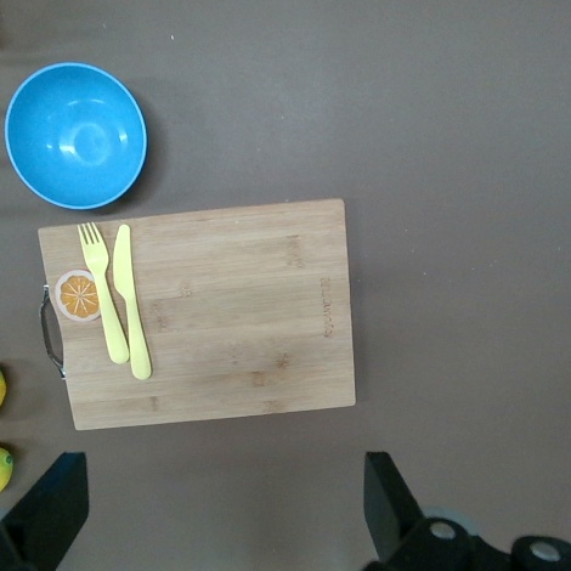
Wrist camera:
Compared with the jaws, is the blue bowl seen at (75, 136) on the left or the right? Reply in plain English.
=> Left.
Along the gripper's pointing direction, would the cutting board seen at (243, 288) lie beyond a 520 millimeters advance? Reply YES or NO.
=> NO
Find how much the cutting board is above or below the end effector axis, per the wrist camera. Reply in plain English.
=> Looks like 27 millimeters up.
How far is the blue bowl beyond where the jaws currently end, along the gripper axis? Reply in plain English.
=> 337 millimeters ahead.
What vertical correction in the tool frame aligns the tool tip with the blue bowl? Reply in plain English.
=> A correction of 186 millimeters up.
